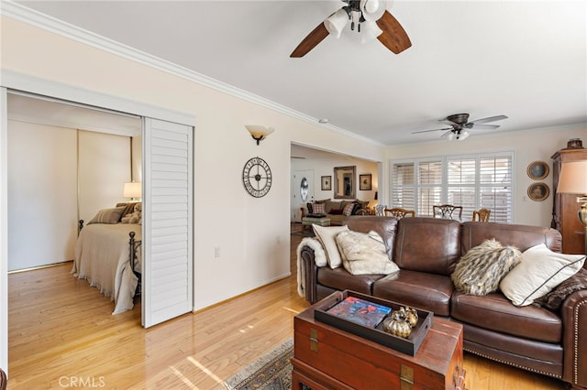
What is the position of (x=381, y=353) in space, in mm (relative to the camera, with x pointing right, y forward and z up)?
(441, 1333, -800)

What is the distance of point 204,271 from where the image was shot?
292cm

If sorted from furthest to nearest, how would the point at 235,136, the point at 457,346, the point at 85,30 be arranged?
1. the point at 235,136
2. the point at 85,30
3. the point at 457,346

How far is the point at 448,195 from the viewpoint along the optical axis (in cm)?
601

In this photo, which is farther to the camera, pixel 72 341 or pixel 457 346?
pixel 72 341

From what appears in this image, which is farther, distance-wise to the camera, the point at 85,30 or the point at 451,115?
the point at 451,115

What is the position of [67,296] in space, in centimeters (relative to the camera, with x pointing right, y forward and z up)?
(-273, 320, -122)

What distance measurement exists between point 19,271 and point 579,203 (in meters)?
8.53

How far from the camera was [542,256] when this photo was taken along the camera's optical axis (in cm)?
198

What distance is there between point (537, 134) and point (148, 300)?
22.4 ft

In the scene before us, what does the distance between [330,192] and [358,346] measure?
8.07m

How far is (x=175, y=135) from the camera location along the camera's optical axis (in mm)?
2664

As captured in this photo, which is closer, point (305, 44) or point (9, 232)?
point (305, 44)

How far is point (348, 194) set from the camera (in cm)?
886

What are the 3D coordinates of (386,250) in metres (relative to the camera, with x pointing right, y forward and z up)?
(1.06, 3.00, -0.63)

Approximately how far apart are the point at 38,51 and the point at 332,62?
2271 millimetres

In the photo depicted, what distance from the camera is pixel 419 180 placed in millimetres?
6438

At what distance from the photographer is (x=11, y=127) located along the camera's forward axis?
4164mm

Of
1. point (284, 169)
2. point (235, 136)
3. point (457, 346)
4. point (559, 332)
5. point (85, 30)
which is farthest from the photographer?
point (284, 169)

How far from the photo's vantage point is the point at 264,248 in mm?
3668

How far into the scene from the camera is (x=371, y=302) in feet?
5.87

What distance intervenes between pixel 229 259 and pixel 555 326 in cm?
287

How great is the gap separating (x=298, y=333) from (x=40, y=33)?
2.74 metres
